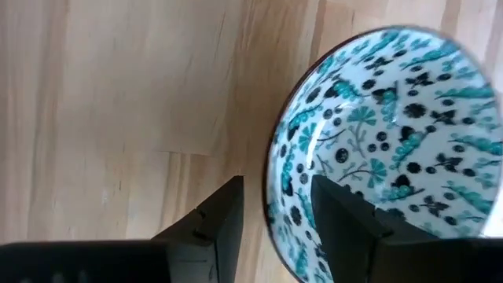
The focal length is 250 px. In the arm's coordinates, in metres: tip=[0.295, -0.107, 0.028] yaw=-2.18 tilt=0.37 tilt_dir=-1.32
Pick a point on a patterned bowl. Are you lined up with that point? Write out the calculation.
Patterned bowl: pixel (388, 126)
Going straight down, the gripper lands at: (256, 168)
Error right in the picture ≈ 0.075 m
Error up in the picture ≈ 0.024 m
Picture right, in the arm's axes = (cos(yaw), sin(yaw)) = (cos(-2.18), sin(-2.18)) = (-0.572, -0.820)
Picture up, in the arm's axes = (-sin(yaw), cos(yaw)) = (0.820, -0.572)
Move = error right × picture right + error up × picture up = 0.075 × (-0.572, -0.820) + 0.024 × (0.820, -0.572) = (-0.023, -0.075) m
New position = tip + move = (0.295, -0.107) + (-0.023, -0.075) = (0.272, -0.182) m
Distance to move = √((-0.023)² + (-0.075)²) = 0.078 m
Lined up (within 0.02 m)? 0.078 ≥ 0.02, so no
